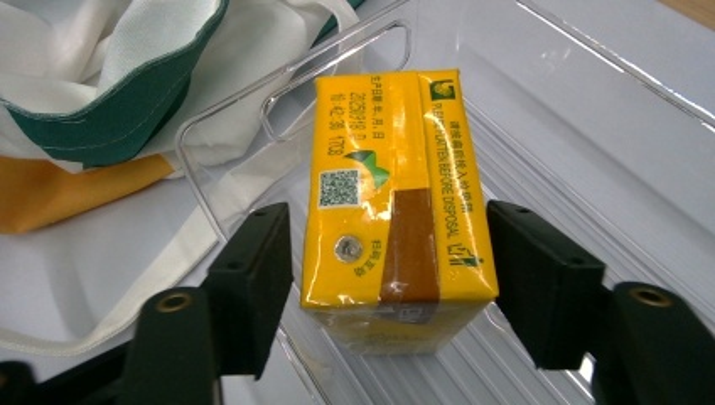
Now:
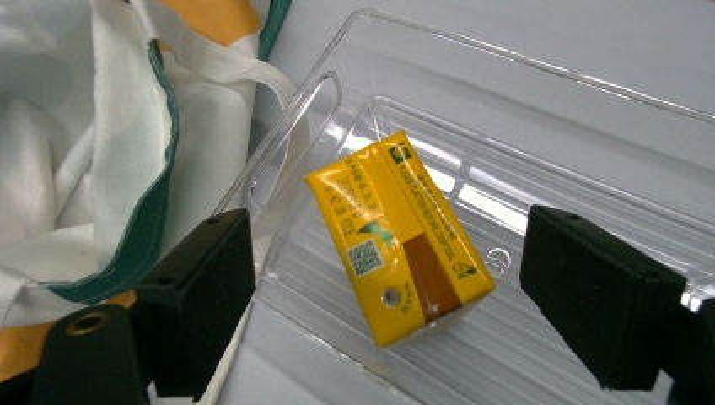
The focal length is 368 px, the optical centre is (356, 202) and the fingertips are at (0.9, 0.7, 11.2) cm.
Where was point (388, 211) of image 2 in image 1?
[395, 148]
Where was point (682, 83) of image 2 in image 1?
out of view
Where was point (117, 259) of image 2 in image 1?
[91, 110]
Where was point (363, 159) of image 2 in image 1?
[394, 81]
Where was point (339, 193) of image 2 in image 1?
[346, 106]
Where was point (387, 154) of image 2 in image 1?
[425, 85]
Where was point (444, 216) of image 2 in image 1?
[465, 181]
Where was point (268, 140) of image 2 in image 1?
[308, 57]
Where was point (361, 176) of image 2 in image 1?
[382, 98]
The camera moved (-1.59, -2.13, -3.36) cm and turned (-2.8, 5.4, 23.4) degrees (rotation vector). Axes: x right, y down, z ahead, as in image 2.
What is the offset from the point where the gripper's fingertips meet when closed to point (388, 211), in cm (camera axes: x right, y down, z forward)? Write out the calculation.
In image 1: (395, 148)
Lens distortion: small
Corrected for the turn = (395, 148) rotated by (2.8, -5.4, -23.4) degrees = (333, 126)
Parallax in y = 126 - 211 = -85 px
Pixels from centre = 126 - 202 = -76 px
Depth = (focal length · move down - pixels from centre · move ahead) / parallax = (368 · (-2.13) - (-76) · (-3.36)) / (-85) = (-783.84 - 255.36) / (-85) = -1039.2 / (-85) = 12.2 cm
Right of the camera = (x - centre x) · depth / focal length = (388 - 356) · 12.2 / 368 = 1.1 cm
Down from the camera = (y - centre y) · depth / focal length = (211 - 202) · 12.2 / 368 = 0.3 cm
From the fingertips = (right, down, depth) - fingertips = (1.1, 0.3, 12.2) - (0.9, 0.7, 11.2) = (0.2, -0.4, 1.0) cm
Between the fingers? maybe
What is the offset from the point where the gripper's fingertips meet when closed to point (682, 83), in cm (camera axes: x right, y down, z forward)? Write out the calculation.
In image 1: out of view, so can't triangulate
Estimated depth ≈ 24.1 cm
Right of the camera ≈ 21.5 cm
Down from the camera ≈ -7.9 cm
From the fingertips = (right, down, depth) - fingertips = (21.5, -7.9, 24.1) - (0.9, 0.7, 11.2) = (20.6, -8.6, 12.9) cm
Between the fingers? no
